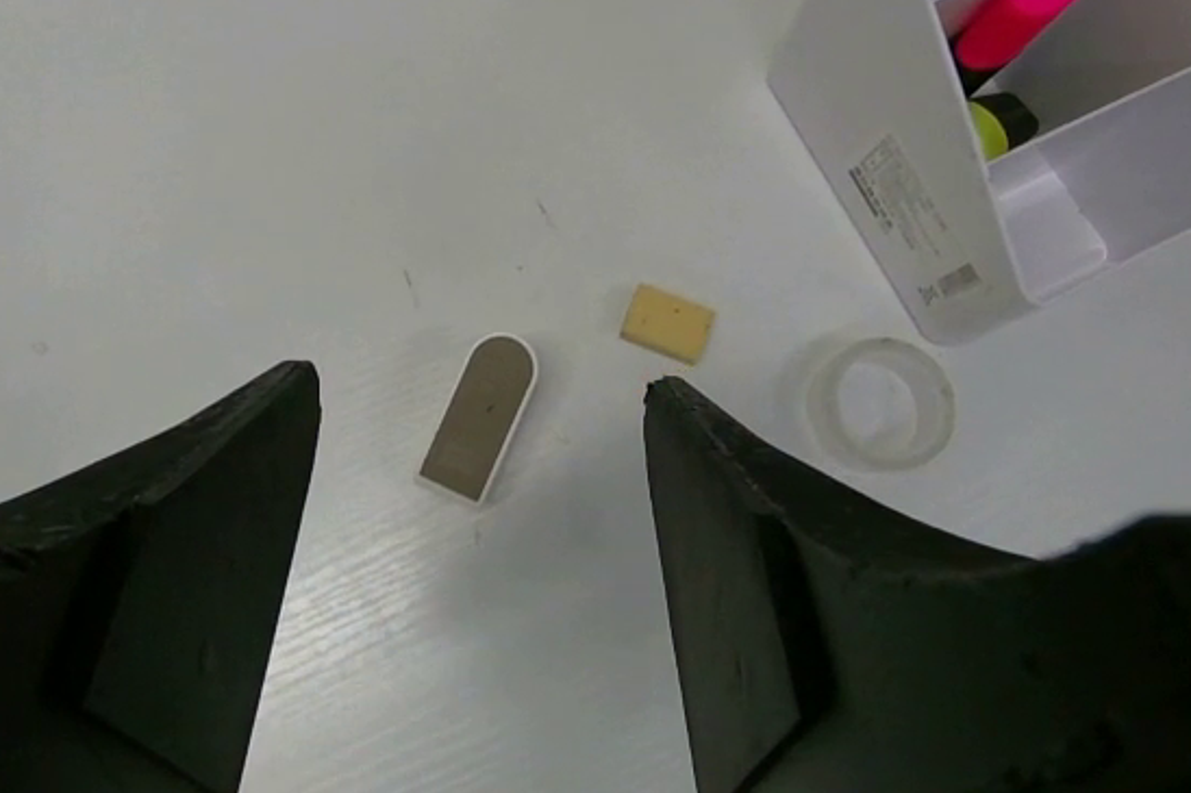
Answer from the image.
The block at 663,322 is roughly 2.4 centimetres across.
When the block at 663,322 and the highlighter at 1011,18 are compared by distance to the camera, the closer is the highlighter.
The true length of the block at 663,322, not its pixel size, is 3.3 centimetres.
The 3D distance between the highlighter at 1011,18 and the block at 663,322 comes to 15.7 centimetres.
